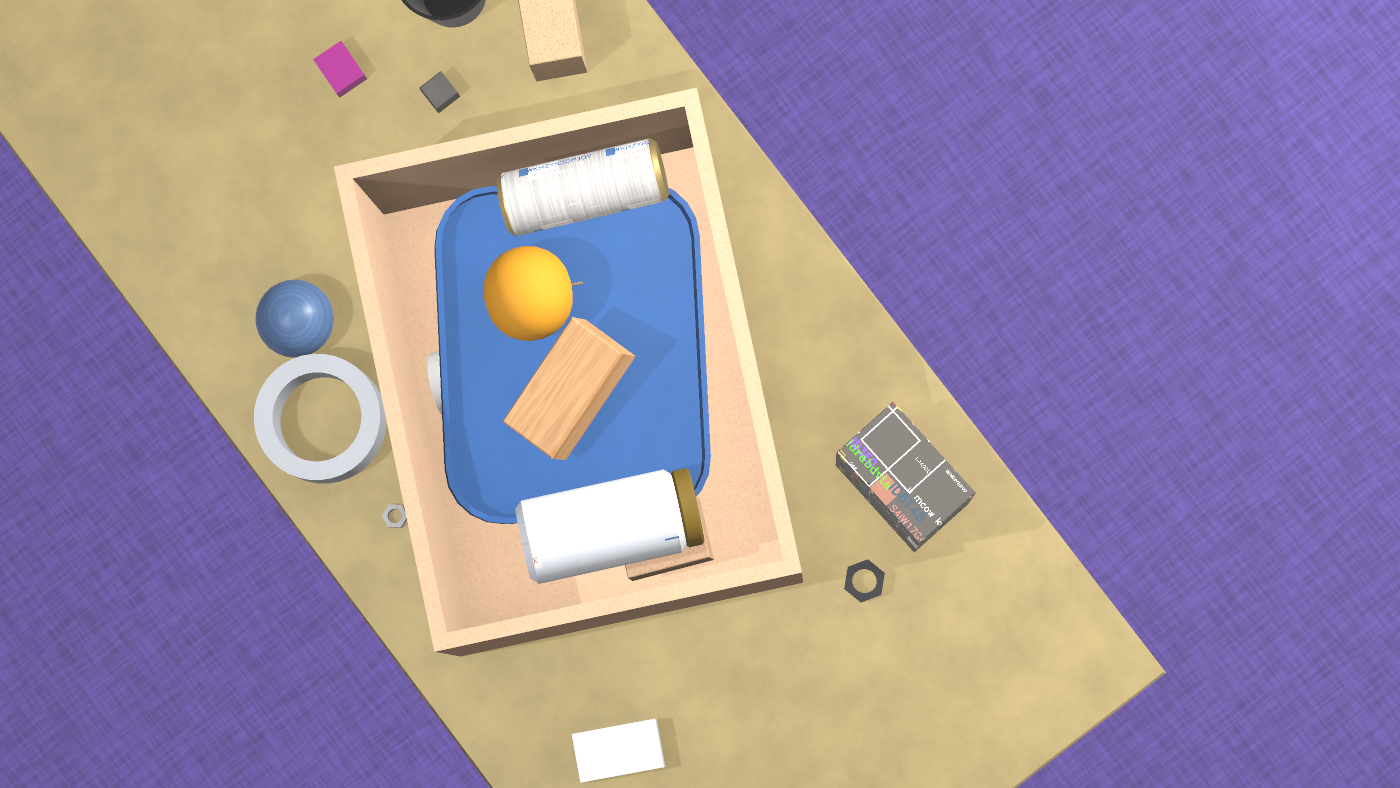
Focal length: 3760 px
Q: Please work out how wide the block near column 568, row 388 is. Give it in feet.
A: 0.2ft
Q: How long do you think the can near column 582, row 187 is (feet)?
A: 0.4ft
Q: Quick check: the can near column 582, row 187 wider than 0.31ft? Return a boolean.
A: false
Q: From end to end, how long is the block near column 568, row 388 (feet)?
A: 0.4ft
